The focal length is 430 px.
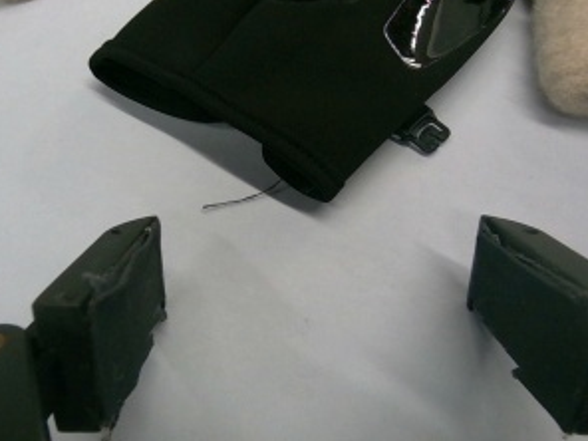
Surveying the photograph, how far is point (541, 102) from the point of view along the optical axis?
0.463ft

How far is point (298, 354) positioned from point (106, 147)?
3.36 inches

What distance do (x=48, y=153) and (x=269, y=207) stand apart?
2.79 inches

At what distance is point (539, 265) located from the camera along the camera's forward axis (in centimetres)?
7.3

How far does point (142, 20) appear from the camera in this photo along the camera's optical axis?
0.429 feet

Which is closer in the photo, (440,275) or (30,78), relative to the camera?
(440,275)

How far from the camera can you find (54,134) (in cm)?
13.3

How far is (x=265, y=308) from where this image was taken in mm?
109

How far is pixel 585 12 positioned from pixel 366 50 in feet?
0.234

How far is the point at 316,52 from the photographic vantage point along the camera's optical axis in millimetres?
122

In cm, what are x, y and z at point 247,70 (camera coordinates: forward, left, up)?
(11.8, 1.3, 4.1)

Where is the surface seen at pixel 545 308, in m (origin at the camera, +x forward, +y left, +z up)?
(0.070, -0.040, -0.014)

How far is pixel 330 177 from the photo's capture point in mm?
110

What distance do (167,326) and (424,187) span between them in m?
0.080

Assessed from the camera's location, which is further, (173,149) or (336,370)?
(173,149)

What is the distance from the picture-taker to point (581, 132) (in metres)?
0.136

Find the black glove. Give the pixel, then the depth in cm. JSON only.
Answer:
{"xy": [287, 70], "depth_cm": 11.9}
